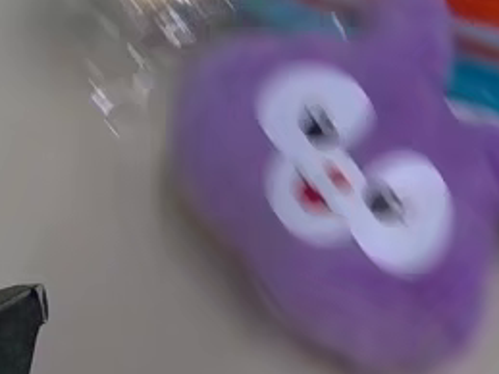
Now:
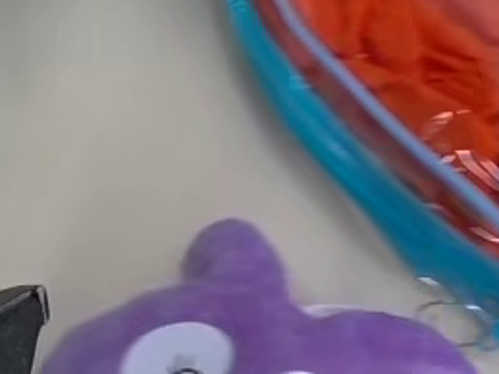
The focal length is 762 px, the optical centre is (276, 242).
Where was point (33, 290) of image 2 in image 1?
on the gripper
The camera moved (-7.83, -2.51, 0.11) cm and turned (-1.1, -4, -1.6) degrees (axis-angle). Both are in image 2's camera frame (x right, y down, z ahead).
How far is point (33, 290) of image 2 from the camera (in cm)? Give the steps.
Match in image 1: it moves with the camera, so can't triangulate
Estimated depth ≈ 10.9 cm
